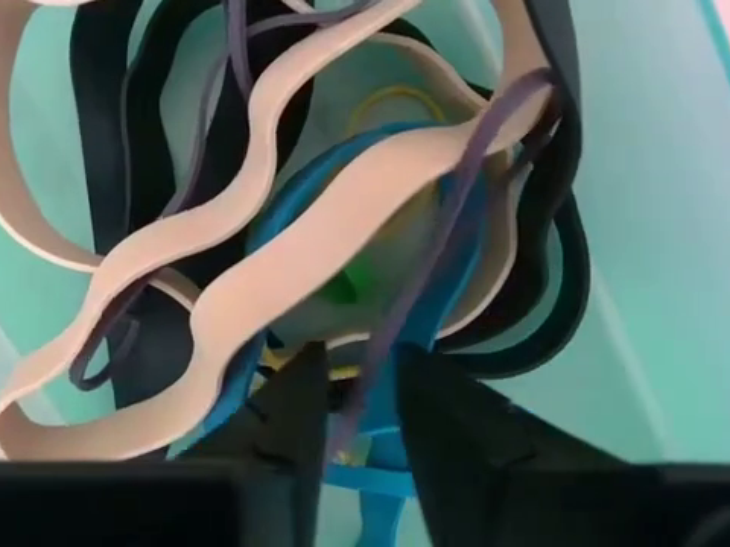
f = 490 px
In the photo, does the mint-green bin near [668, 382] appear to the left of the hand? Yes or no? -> no
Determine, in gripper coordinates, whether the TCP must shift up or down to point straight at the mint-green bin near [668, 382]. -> down
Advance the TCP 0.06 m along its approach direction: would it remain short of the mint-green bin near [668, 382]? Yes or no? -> no
